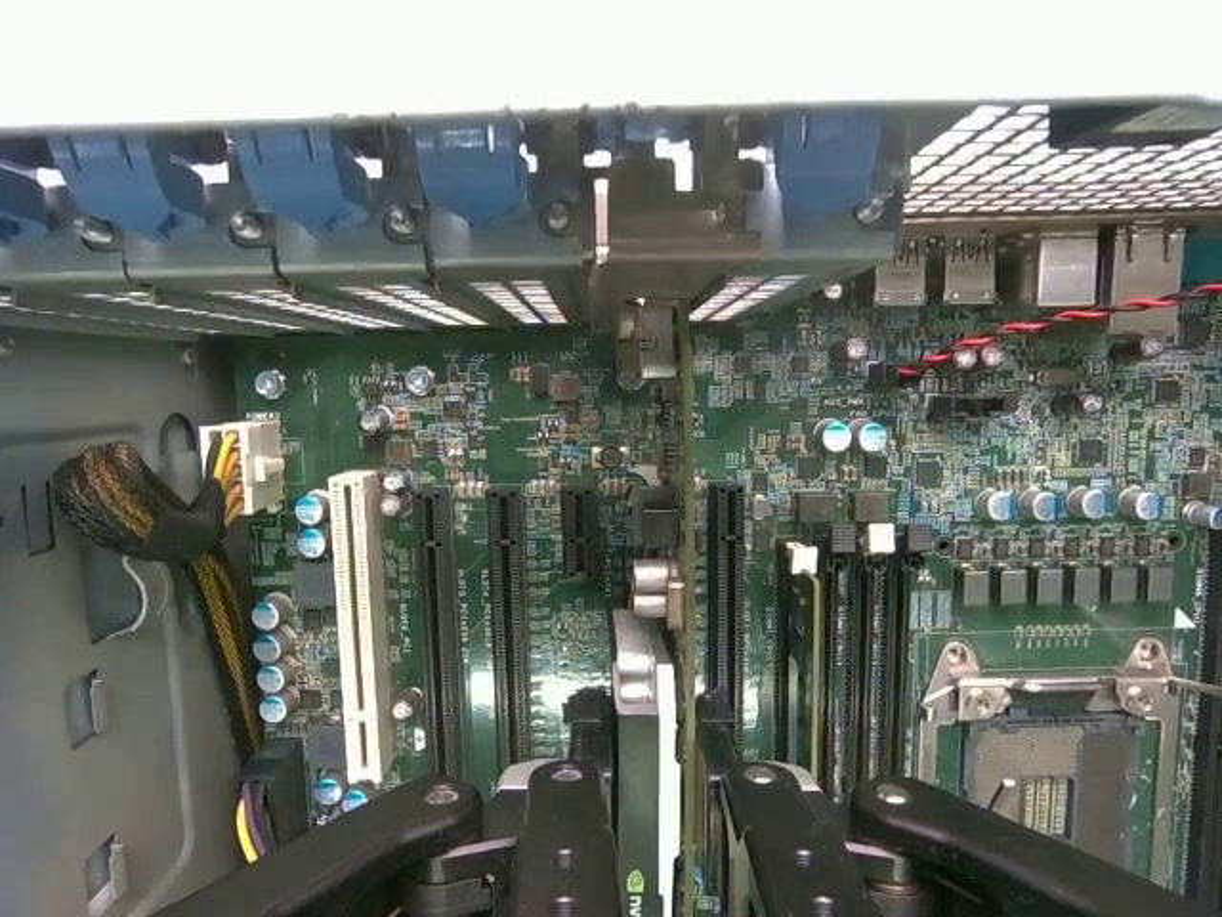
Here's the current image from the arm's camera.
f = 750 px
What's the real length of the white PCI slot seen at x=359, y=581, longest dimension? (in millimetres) 86 millimetres
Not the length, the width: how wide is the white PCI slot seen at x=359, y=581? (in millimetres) 13 millimetres
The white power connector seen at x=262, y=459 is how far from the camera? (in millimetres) 192 millimetres
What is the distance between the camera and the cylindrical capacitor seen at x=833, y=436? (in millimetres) 202 millimetres
